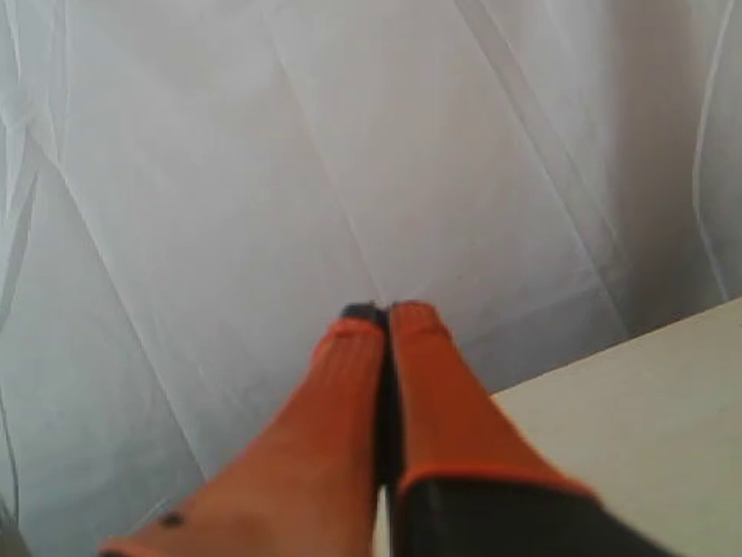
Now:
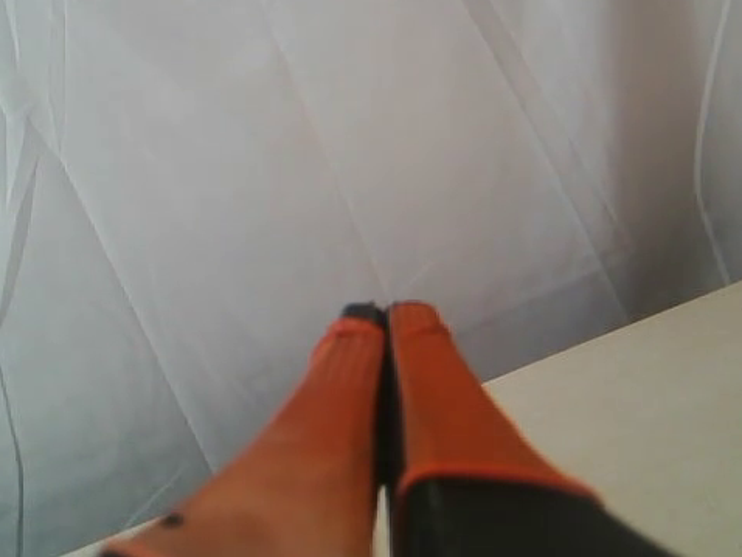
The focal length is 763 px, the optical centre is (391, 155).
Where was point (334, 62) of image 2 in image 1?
[334, 76]
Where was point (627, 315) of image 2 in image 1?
[628, 331]
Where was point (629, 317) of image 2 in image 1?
[629, 333]
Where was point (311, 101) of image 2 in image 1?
[311, 114]
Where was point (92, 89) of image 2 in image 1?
[93, 100]
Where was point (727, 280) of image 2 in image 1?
[726, 296]
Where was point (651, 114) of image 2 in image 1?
[650, 129]
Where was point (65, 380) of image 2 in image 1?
[62, 393]
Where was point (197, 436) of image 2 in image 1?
[194, 450]
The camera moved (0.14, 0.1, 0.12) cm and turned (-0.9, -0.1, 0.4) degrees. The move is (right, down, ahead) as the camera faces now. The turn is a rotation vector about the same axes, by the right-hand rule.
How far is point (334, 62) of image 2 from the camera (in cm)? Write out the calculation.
In image 1: (334, 76)
Lens distortion: small
Corrected for the turn = (334, 76) rotated by (0.9, 0.1, -0.4) degrees = (335, 64)
Shift in y = 64 − 62 = 2 px, too small to triangulate
Depth by eye ≈ 75.3 cm
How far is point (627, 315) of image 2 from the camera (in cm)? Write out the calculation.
In image 1: (628, 331)
Lens distortion: small
Corrected for the turn = (628, 331) rotated by (0.9, 0.1, -0.4) degrees = (630, 317)
Shift in x = 630 − 627 = 3 px, too small to triangulate
Depth by eye ≈ 80.3 cm
